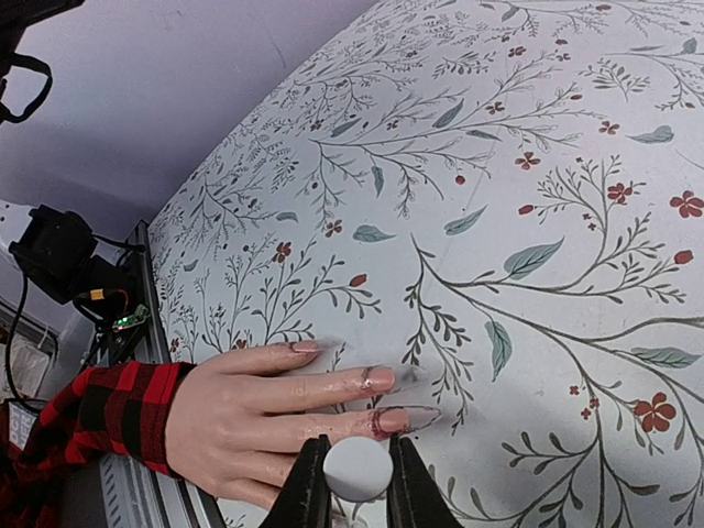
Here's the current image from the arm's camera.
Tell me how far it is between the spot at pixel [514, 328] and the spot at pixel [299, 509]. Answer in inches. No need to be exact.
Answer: 5 inches.
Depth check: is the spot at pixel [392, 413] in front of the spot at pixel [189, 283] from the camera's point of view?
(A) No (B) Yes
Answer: B
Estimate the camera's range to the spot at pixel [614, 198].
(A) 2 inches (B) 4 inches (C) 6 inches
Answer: C
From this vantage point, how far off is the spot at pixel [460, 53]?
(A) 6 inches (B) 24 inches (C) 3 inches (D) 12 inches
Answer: D
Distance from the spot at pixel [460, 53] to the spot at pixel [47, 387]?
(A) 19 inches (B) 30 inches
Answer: B
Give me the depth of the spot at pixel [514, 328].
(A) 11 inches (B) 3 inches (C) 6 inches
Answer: C
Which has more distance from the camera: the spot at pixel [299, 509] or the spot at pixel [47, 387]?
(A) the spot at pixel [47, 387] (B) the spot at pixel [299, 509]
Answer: A
